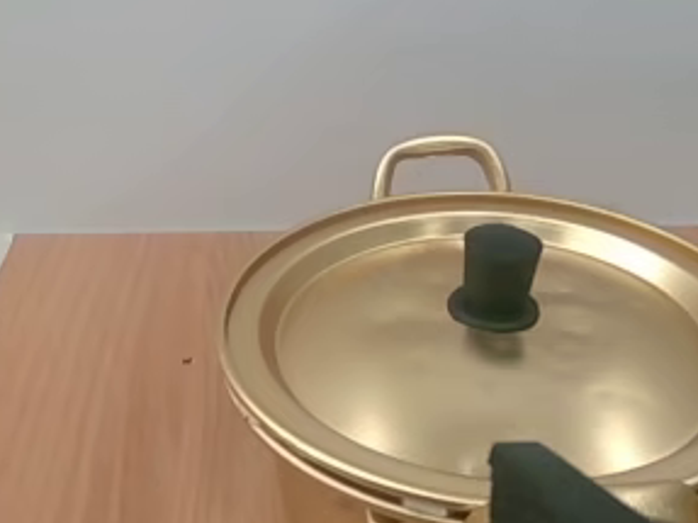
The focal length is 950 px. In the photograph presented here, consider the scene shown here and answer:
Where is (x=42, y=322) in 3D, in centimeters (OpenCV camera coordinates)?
(-13.8, 2.7, 42.2)

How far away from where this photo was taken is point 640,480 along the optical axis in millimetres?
227

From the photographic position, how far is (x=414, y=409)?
254 millimetres

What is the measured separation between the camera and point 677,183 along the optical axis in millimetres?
494

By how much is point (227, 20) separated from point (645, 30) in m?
0.197

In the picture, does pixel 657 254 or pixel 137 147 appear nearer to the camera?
pixel 657 254

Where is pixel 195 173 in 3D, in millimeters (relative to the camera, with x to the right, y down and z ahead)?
(-78, -44, 481)

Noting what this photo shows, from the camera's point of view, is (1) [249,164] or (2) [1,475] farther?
(1) [249,164]

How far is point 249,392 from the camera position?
0.258 meters

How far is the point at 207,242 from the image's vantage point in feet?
1.604

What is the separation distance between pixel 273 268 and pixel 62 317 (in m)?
0.153

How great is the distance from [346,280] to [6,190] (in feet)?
0.804

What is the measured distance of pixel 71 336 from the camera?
41.2 centimetres

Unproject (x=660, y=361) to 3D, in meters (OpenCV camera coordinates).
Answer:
(0.089, 0.029, 0.273)

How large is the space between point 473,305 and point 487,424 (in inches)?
1.81

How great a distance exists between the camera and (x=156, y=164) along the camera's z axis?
18.79 inches

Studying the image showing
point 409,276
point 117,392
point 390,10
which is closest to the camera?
point 409,276

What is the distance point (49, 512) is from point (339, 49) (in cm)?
24.8

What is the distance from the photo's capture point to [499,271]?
10.68 inches

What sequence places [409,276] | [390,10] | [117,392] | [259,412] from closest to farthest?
1. [259,412]
2. [409,276]
3. [117,392]
4. [390,10]

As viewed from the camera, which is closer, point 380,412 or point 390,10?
point 380,412

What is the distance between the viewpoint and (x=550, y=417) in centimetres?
24.9

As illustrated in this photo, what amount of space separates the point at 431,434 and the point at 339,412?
27 millimetres
